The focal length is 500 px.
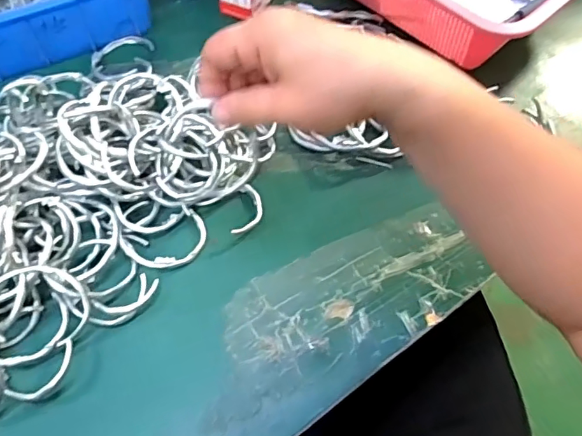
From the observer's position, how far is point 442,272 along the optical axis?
39.6 centimetres

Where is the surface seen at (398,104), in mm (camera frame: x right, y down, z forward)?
(54, -58, 256)

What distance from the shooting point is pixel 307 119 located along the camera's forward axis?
0.264 meters

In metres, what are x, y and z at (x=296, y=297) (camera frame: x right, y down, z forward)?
(0.003, 0.059, 0.380)

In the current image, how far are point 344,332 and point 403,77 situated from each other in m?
0.196

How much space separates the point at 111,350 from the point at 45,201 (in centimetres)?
12.0

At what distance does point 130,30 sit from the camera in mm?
488

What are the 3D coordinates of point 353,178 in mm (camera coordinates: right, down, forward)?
(52, -35, 430)

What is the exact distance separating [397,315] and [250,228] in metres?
0.130

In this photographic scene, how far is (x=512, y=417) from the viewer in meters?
0.488

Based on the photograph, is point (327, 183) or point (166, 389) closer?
point (166, 389)

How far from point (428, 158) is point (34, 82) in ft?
1.036

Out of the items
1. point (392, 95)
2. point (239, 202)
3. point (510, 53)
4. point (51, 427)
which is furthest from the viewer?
point (510, 53)

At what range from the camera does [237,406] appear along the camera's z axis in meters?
0.342

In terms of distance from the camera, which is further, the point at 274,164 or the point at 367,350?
the point at 274,164

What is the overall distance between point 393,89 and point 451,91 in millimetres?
28

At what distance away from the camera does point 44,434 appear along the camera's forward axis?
0.327 metres

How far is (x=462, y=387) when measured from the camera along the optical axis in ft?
1.496

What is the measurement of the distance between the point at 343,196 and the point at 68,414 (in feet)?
0.855

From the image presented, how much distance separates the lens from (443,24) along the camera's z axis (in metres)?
0.480

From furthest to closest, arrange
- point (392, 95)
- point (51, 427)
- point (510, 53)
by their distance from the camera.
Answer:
1. point (510, 53)
2. point (51, 427)
3. point (392, 95)

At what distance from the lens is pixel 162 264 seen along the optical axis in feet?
1.235
